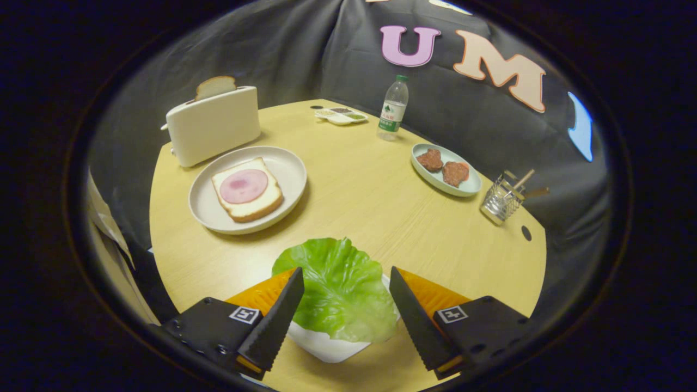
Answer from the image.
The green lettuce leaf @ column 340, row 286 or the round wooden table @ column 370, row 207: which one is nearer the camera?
The green lettuce leaf.
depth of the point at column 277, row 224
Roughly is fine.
24 cm.
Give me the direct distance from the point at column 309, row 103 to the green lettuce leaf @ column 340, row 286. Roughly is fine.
85 cm.
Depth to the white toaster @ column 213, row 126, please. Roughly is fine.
25 cm.
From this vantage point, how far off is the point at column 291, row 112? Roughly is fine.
57 cm.
